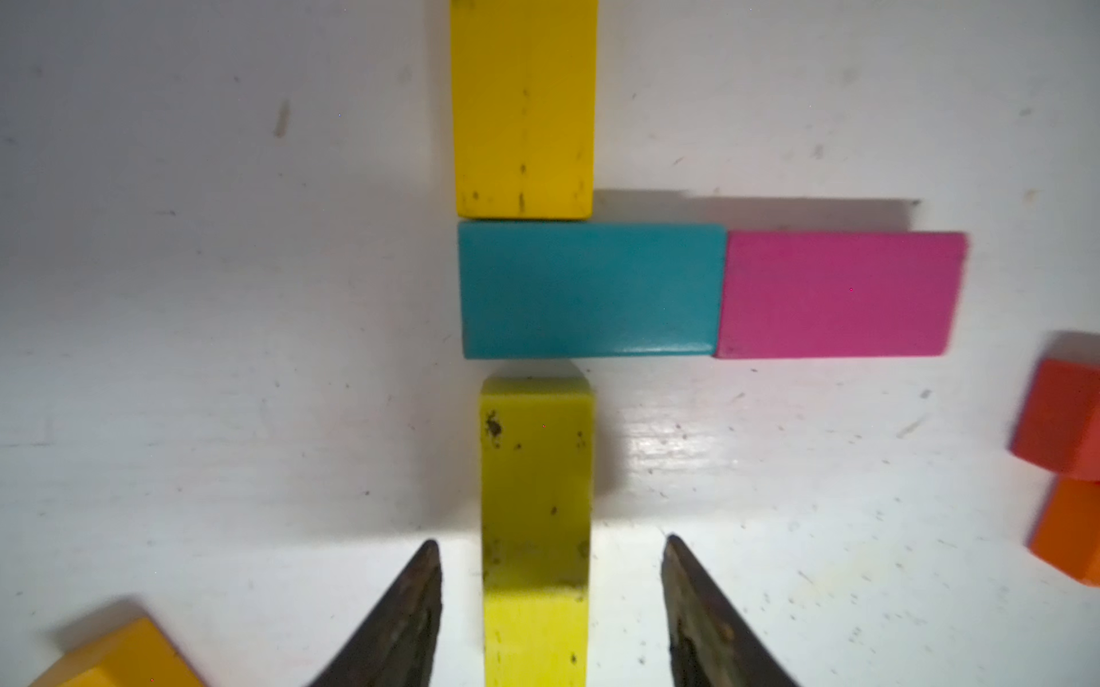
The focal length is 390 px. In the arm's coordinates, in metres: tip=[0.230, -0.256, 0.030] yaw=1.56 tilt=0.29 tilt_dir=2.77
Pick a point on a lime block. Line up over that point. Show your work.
Lime block: pixel (535, 463)
Going straight down, the gripper lands at: (547, 546)
Offset right in the image ≈ -0.003 m
Offset up in the image ≈ 0.022 m
Image right, in the arm's axes = (cos(yaw), sin(yaw)) = (cos(1.56), sin(1.56)) = (0.011, 1.000)
Image up, in the arm's axes = (-sin(yaw), cos(yaw)) = (-1.000, 0.011)
Move = offset right × image right + offset up × image up = -0.003 × (0.011, 1.000) + 0.022 × (-1.000, 0.011) = (-0.022, -0.003) m
Target = tip + move = (0.230, -0.256) + (-0.022, -0.003) = (0.208, -0.259) m
Length of the move = √((-0.022)² + (-0.003)²) = 0.022 m
Lined up to begin with (within 0.02 m)? 0.022 ≥ 0.02, so no
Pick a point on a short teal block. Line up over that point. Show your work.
Short teal block: pixel (589, 291)
Going straight down, the gripper lands at: (547, 546)
Offset right in the image ≈ 0.010 m
Offset up in the image ≈ 0.061 m
Image right, in the arm's axes = (cos(yaw), sin(yaw)) = (cos(1.56), sin(1.56)) = (0.011, 1.000)
Image up, in the arm's axes = (-sin(yaw), cos(yaw)) = (-1.000, 0.011)
Move = offset right × image right + offset up × image up = 0.010 × (0.011, 1.000) + 0.061 × (-1.000, 0.011) = (-0.061, 0.011) m
Target = tip + move = (0.230, -0.256) + (-0.061, 0.011) = (0.169, -0.245) m
Length of the move = √((-0.061)² + 0.011²) = 0.062 m
Lined up to begin with (within 0.02 m)? 0.062 ≥ 0.02, so no
